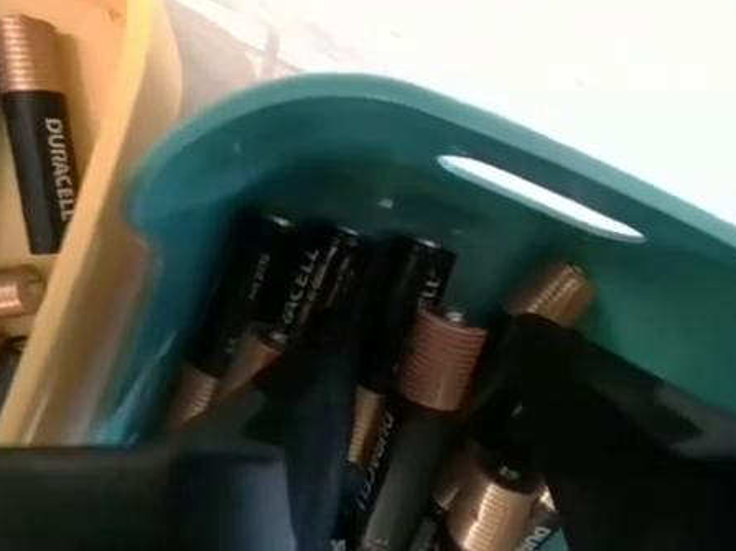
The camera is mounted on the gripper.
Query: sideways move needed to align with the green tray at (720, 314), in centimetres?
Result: My estimate is 4.3 cm right.
